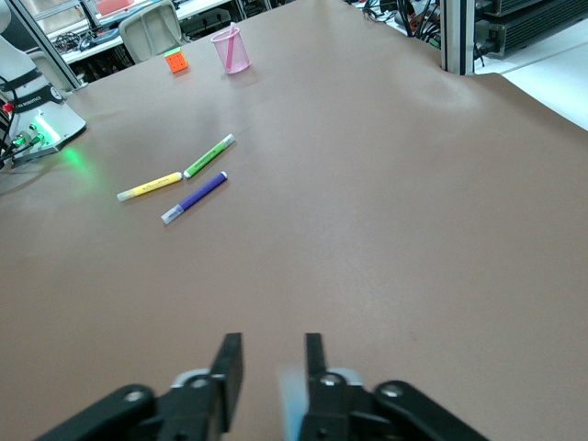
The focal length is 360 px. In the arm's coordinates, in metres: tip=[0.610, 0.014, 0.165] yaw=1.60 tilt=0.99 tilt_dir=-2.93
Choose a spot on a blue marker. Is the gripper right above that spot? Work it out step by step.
Blue marker: pixel (293, 408)
Going straight down, the gripper lands: below the image
Offset right in the image: about -0.041 m
Offset up in the image: about 0.041 m
Image right, in the arm's axes = (cos(yaw), sin(yaw)) = (cos(1.60), sin(1.60)) = (-0.029, 1.000)
Image up, in the arm's axes = (-sin(yaw), cos(yaw)) = (-1.000, -0.029)
Move = offset right * image right + offset up * image up = -0.041 * (-0.029, 1.000) + 0.041 * (-1.000, -0.029) = (-0.040, -0.042) m
New position = tip + move = (0.610, 0.014) + (-0.040, -0.042) = (0.570, -0.028) m
Distance to move = sqrt((-0.040)^2 + (-0.042)^2) = 0.058 m
Lined up (within 0.02 m)? 0.058 >= 0.02, so no
